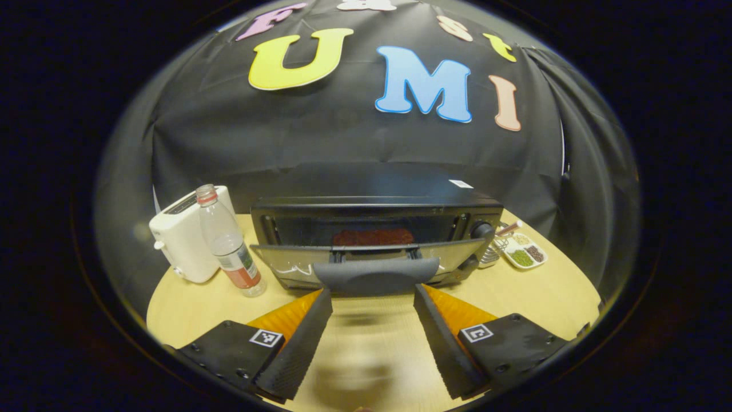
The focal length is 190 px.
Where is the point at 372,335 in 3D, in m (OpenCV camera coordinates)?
(0.008, 0.198, 0.196)

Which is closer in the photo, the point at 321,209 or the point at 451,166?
the point at 321,209

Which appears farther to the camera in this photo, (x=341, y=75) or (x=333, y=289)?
(x=341, y=75)

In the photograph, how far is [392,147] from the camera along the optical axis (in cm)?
53.7

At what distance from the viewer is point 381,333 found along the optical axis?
0.200 m

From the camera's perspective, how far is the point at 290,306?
101 mm

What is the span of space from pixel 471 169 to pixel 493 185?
6.53 inches

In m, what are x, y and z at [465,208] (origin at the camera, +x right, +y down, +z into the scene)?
(0.108, -0.001, 0.179)

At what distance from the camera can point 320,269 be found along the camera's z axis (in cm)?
13.5

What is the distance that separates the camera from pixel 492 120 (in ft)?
1.710

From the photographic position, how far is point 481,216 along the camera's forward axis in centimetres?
18.5

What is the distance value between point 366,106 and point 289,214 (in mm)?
476

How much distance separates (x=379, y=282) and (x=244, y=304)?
0.875ft

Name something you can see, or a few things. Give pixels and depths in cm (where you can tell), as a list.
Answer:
- clear bottle [227, 243]
- door handle [376, 276]: 13.3 cm
- wire basket [493, 252]
- white toaster [183, 237]
- yellow table [532, 292]
- electric oven [374, 229]

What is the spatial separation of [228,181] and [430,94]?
30.29 inches

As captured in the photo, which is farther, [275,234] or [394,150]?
[394,150]

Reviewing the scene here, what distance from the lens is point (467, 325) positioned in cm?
7.0

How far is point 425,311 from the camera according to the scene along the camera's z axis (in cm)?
10.2
